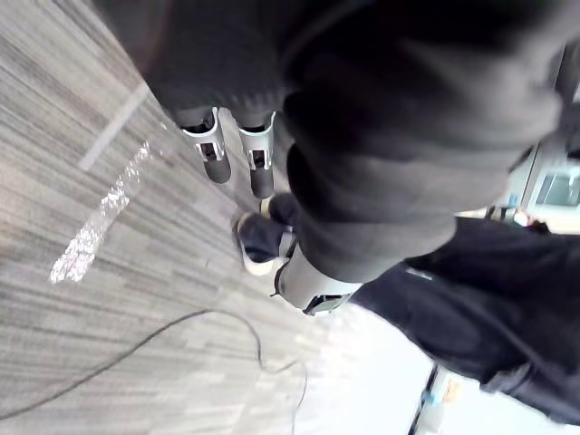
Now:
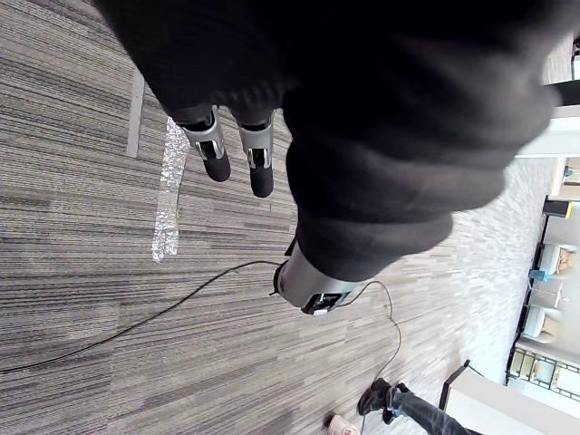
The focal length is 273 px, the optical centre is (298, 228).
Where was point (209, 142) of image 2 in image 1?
on the gripper
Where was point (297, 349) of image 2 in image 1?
[174, 428]
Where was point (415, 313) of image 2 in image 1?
[317, 411]
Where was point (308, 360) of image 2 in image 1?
out of view
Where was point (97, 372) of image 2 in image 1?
out of view
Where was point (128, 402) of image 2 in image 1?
out of view
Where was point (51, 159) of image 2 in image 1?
out of view
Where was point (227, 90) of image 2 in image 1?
on the gripper
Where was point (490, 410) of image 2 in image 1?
out of view
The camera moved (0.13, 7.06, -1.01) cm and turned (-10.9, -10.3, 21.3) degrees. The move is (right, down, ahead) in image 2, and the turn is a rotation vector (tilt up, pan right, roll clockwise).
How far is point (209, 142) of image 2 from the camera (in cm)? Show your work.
Same point in image 1: it moves with the camera, so can't triangulate
Depth ≈ 18.0 cm
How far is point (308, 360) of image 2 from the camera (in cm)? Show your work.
Same point in image 1: out of view, so can't triangulate
Depth ≈ 109.3 cm
